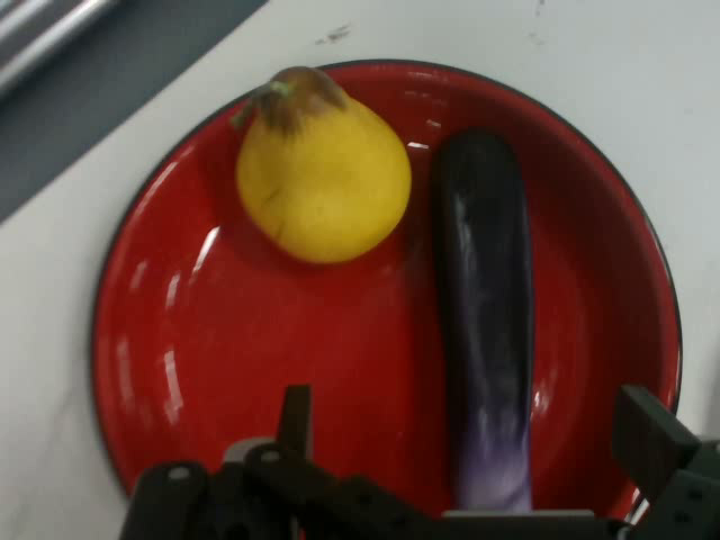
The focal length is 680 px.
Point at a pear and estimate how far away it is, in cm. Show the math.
Pixel: (323, 185)
Edge pixels: (245, 108), (388, 233)
Apparent span = √((388 - 245)² + (233 - 108)²) = 190 px
True span ≈ 7.5 cm
Distance from the camera = focal length × true span / apparent span = 680 × 7.5 / 190 = 26.8 cm
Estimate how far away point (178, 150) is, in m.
0.280
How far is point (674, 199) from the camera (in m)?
0.304
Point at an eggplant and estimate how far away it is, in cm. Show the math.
Pixel: (484, 304)
Edge pixels: (441, 325), (533, 317)
Apparent span = √((533 - 441)² + (325 - 317)²) = 92 px
True span ≈ 3.6 cm
Distance from the camera = focal length × true span / apparent span = 680 × 3.6 / 92 = 26.6 cm
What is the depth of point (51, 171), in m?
0.310
